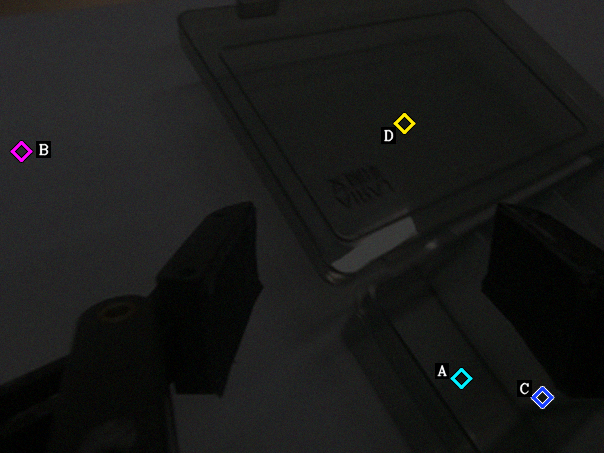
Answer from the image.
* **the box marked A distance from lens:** 16 cm.
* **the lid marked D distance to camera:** 21 cm.
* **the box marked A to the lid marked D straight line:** 13 cm.
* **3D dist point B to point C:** 23 cm.
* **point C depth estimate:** 15 cm.
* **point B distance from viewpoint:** 17 cm.
